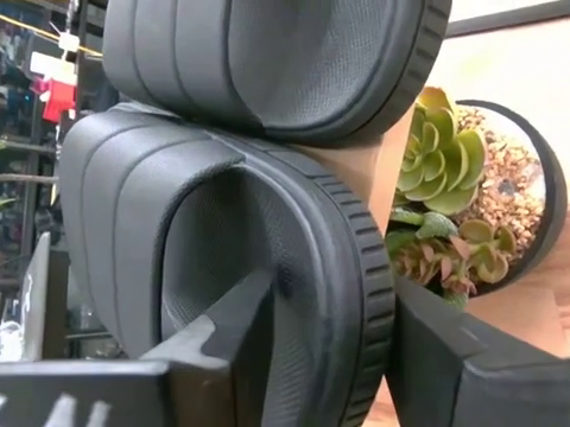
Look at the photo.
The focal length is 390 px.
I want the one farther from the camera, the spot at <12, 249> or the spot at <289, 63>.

the spot at <12, 249>

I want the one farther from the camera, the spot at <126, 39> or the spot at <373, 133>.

the spot at <126, 39>

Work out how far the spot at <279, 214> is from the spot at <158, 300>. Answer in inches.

1.6 inches

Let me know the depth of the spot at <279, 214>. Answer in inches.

3.7 inches

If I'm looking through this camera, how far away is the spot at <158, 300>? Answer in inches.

4.1 inches

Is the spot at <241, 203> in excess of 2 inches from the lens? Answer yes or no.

yes

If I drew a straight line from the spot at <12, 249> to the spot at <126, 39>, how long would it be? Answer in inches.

150.6 inches

